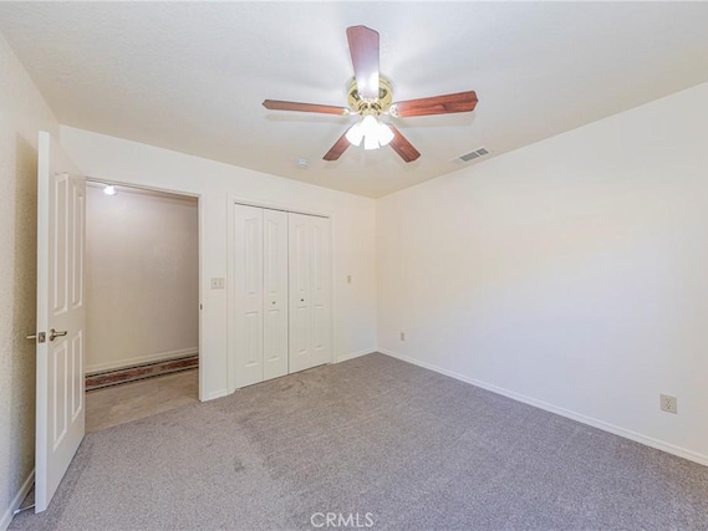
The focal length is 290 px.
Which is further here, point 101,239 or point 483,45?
point 101,239

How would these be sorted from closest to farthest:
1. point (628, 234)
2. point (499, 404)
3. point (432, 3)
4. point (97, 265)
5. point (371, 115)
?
point (432, 3) → point (371, 115) → point (628, 234) → point (499, 404) → point (97, 265)

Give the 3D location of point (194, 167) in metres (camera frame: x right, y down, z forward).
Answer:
(-1.54, -0.96, 2.88)

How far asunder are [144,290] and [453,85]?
4.46m

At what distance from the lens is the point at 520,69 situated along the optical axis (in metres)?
1.60

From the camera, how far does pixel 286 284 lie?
3.51 m

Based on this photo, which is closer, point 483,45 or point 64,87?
point 483,45

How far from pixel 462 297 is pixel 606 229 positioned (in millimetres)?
1435

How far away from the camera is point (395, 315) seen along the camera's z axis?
4061 mm

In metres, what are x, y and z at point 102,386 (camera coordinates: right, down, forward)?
(-2.71, 1.31, 3.24)

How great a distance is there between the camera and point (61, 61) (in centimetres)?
164

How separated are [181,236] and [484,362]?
4.38 meters

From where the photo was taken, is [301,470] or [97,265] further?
[97,265]

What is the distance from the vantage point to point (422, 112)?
1506 millimetres

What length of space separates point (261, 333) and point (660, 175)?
375 cm

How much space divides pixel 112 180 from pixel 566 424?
4235 millimetres

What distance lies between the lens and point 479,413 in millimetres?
2448

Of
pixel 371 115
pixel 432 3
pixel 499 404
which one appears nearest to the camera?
pixel 432 3

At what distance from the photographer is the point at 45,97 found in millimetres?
1962

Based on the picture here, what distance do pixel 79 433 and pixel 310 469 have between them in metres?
1.71

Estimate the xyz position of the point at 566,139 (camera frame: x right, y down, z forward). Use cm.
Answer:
(180, -106, 232)

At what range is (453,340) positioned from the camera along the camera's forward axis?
326 cm

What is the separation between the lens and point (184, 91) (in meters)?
1.87
